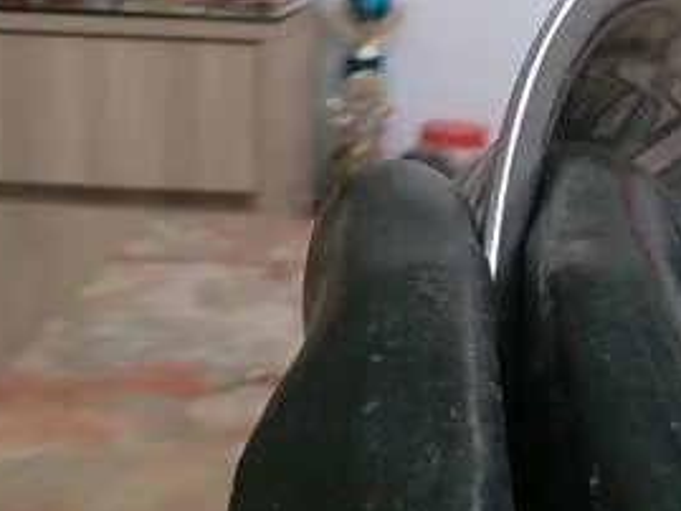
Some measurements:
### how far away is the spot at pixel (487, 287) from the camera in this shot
78 millimetres

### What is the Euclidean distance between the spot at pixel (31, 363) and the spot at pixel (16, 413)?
67 millimetres

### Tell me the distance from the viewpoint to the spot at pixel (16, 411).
536 millimetres

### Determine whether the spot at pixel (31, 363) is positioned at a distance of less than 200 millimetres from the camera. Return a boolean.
false

